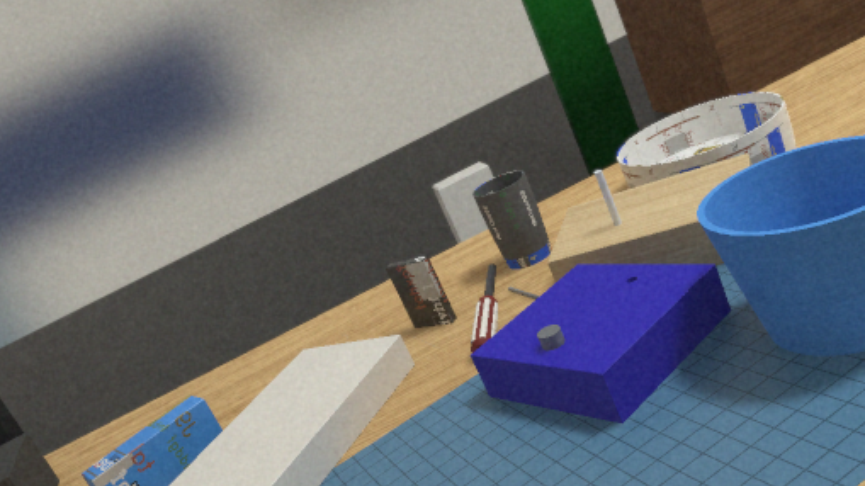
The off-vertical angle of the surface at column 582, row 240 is 90°.
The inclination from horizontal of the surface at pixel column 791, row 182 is 80°.
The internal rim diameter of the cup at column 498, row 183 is 4 centimeters.
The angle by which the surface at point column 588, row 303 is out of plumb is 90°.
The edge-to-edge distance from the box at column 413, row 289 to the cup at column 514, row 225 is 7 centimeters.
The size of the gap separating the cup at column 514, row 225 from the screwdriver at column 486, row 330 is 1 centimeter.
